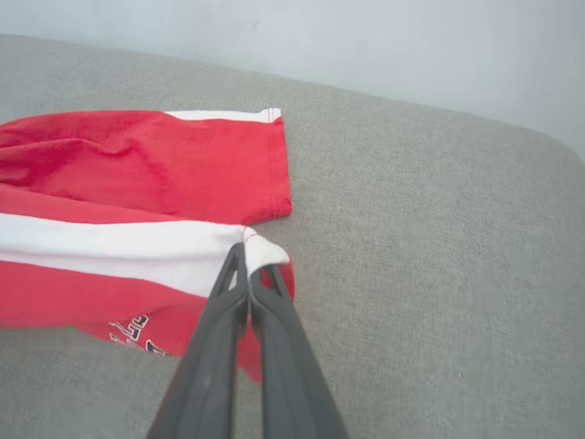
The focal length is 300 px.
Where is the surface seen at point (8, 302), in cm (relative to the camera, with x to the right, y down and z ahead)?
(-16.9, 4.9, 15.4)

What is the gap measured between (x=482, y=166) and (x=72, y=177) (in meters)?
0.43

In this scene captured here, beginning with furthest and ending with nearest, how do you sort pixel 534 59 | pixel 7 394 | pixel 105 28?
1. pixel 105 28
2. pixel 534 59
3. pixel 7 394

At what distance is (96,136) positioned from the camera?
295 mm

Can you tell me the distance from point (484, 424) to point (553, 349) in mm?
89

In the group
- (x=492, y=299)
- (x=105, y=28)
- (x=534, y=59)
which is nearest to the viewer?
(x=492, y=299)

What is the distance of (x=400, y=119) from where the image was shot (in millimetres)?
393

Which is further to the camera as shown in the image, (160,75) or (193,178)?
(160,75)

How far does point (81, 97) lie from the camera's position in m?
0.35

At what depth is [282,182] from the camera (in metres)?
0.29

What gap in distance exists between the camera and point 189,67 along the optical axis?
424mm

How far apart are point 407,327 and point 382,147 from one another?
0.20 metres

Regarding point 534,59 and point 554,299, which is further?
point 534,59

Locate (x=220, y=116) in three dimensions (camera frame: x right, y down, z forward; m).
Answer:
(-0.082, -0.117, 0.342)

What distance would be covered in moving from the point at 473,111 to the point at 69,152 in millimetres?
611

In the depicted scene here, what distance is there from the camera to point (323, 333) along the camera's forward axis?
0.752 ft

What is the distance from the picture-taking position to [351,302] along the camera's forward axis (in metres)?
0.24

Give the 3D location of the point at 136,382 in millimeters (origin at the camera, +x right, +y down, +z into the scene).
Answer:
(-115, 121, 200)

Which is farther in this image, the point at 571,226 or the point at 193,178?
the point at 571,226

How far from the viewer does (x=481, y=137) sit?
39.3 centimetres

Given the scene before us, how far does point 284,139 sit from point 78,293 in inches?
10.03

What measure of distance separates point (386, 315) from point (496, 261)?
122mm

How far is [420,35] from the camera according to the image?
489 millimetres
